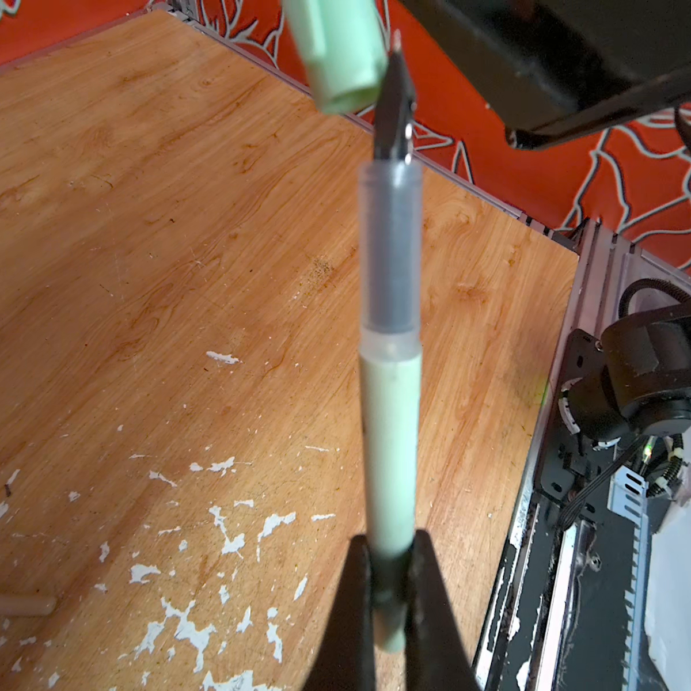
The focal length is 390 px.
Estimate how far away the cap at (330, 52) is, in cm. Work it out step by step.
Actual size ≈ 1.3 cm
Edges: (302, 62), (383, 34)
Size in pixels = √((383 - 302)² + (62 - 34)²) = 86 px
Depth = focal length × actual size / size in pixels = 390 × 1.3 / 86 = 5.9 cm
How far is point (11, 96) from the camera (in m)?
0.435
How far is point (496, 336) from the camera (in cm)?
43.9
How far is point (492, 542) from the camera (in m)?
0.333
